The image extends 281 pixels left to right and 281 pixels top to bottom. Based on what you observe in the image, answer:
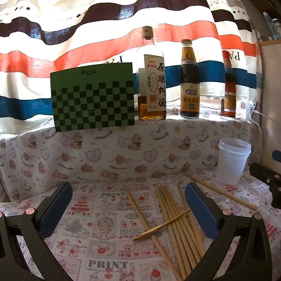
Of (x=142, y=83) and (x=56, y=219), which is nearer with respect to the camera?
(x=56, y=219)

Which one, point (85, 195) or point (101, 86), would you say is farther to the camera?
point (85, 195)

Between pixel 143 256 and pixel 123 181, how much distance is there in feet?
0.681

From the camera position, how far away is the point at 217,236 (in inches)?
1.77

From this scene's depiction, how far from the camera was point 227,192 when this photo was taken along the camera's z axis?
0.827ft

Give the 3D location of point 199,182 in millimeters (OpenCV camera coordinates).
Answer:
(155, 105, 307)

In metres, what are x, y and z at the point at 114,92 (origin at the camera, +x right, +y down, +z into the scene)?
(-0.050, -0.094, 0.246)

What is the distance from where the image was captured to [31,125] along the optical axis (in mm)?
273

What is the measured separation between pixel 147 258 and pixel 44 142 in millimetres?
323

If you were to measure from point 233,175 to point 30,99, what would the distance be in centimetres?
55.7

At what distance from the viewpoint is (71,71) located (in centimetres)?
21.3

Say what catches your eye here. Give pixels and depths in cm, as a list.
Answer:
- printed tablecloth [94, 225]: 18.4 cm
- translucent plastic cup [233, 160]: 25.9 cm

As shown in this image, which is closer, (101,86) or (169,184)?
(101,86)

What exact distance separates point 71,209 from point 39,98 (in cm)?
28.7

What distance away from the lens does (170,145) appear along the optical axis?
328 millimetres

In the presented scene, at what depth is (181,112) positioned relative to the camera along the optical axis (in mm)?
380

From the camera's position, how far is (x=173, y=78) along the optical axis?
351 mm

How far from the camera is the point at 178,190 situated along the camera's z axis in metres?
0.284
